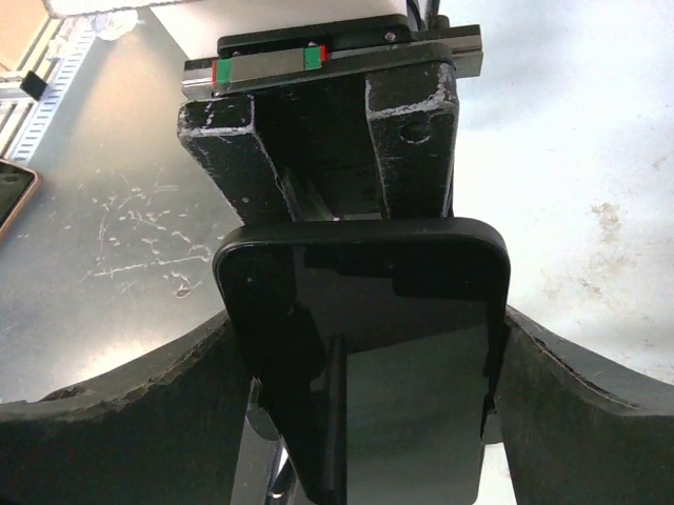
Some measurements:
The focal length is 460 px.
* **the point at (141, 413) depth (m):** 0.08
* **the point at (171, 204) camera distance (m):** 0.49
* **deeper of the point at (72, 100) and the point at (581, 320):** point at (72, 100)
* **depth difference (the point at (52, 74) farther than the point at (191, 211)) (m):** 0.18
